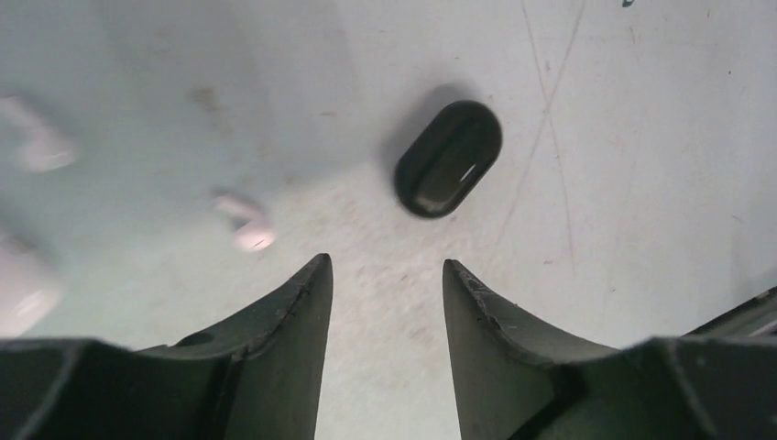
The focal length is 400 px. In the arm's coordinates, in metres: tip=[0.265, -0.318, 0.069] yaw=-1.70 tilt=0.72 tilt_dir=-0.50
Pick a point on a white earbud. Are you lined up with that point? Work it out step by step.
White earbud: pixel (49, 150)
Where the gripper would land if lowered straight down: (349, 228)
Offset right in the picture ≈ -0.123 m
Offset up in the picture ≈ 0.044 m
Picture right, in the arm's axes = (cos(yaw), sin(yaw)) = (cos(-1.70), sin(-1.70)) = (-0.129, -0.992)
Picture up, in the arm's axes = (-sin(yaw), cos(yaw)) = (0.992, -0.129)
Move = offset right × picture right + offset up × picture up = -0.123 × (-0.129, -0.992) + 0.044 × (0.992, -0.129) = (0.060, 0.116) m
Goal = tip + move = (0.265, -0.318) + (0.060, 0.116) = (0.325, -0.202) m
Distance to move = √(0.060² + 0.116²) = 0.131 m
Lined up (within 0.02 m)? 0.131 ≥ 0.02, so no
